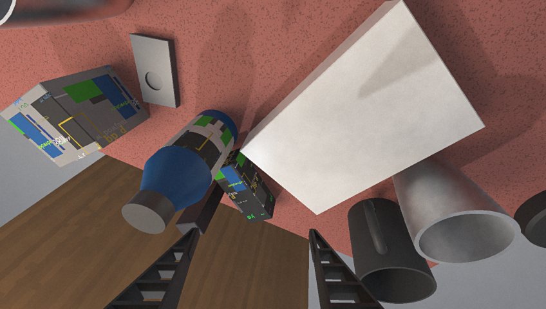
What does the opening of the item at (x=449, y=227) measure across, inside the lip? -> Approximately 6 cm
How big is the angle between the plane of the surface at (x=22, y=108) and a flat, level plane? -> Approximately 0 deg
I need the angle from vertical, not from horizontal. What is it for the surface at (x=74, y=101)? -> Approximately 0 deg
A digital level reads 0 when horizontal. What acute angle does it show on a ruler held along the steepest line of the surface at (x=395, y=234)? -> Approximately 89 deg
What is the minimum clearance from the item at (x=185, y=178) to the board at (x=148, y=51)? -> Approximately 2 cm
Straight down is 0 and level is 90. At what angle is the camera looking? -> Approximately 35 deg
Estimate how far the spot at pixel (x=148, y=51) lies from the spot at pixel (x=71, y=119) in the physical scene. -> Approximately 9 cm
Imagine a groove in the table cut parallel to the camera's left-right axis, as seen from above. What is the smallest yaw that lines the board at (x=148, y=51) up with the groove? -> Approximately 81 deg
